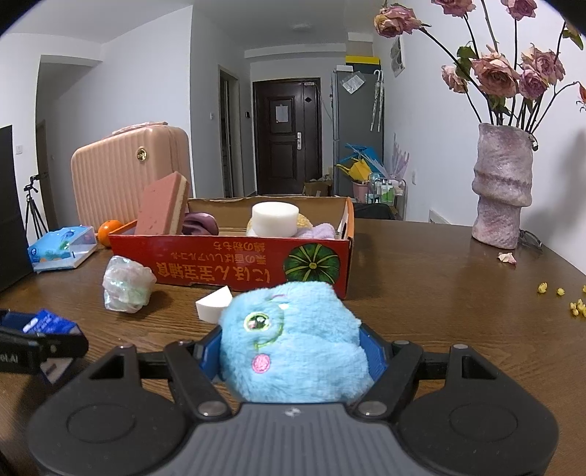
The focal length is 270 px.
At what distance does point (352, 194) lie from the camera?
2.92 m

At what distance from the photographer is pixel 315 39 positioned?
3.18m

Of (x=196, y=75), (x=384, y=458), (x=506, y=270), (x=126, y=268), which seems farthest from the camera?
(x=196, y=75)

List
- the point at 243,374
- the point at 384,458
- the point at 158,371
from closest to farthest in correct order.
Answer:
1. the point at 384,458
2. the point at 158,371
3. the point at 243,374

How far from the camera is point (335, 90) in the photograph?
8.203 ft

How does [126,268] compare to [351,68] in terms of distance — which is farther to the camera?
[351,68]

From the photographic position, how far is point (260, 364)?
10.6cm

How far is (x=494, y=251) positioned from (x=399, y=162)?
1.87 m

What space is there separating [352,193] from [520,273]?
8.882 feet

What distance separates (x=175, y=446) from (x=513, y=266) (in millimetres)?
508

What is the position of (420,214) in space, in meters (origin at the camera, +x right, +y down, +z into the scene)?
(0.795, -0.316, 1.570)

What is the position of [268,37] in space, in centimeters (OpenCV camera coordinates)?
(-39.3, -348.0, 309.8)

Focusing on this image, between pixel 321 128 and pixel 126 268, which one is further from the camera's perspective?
pixel 321 128

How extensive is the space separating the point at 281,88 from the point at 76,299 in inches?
191.78

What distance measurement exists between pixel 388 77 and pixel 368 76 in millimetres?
345

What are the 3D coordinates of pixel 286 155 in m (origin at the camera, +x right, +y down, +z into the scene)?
(-0.135, -1.922, 4.547)

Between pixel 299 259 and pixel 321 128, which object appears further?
pixel 321 128

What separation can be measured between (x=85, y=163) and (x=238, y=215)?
1.383 ft

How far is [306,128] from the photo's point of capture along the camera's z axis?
4313 millimetres

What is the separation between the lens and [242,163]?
12.969 ft

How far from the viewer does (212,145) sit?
301.2 centimetres

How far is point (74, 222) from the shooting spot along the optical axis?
10.000 ft

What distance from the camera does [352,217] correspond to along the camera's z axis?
34.1cm
